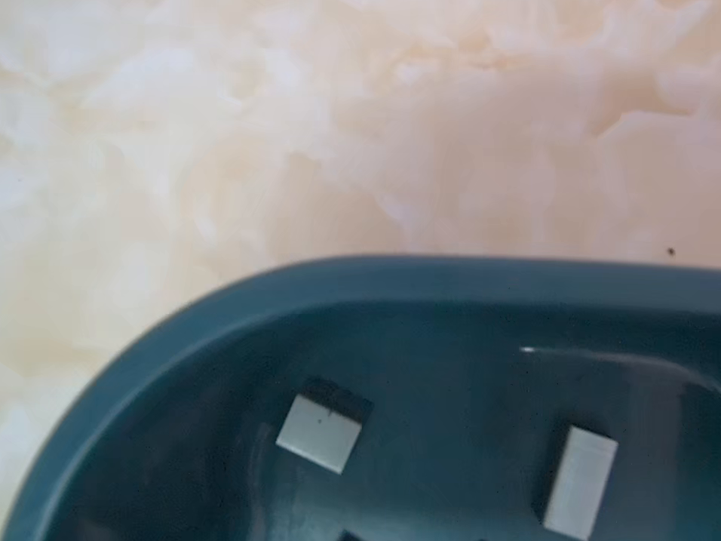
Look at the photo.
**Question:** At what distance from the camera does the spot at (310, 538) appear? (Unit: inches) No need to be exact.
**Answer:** 5 inches

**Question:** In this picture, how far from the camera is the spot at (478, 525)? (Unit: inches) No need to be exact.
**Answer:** 5 inches

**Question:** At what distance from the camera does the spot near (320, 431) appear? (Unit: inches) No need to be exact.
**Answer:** 5 inches

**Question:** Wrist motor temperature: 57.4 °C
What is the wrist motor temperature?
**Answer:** The wrist motor temperature is 57.4 °C.

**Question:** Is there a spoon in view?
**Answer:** No, there is no spoon in view.

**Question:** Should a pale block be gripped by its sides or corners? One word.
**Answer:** Sides

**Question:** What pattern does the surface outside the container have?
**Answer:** It has a cloudy, marble-like pattern in cream and peach.

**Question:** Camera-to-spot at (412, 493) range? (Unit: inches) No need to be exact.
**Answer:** 5 inches

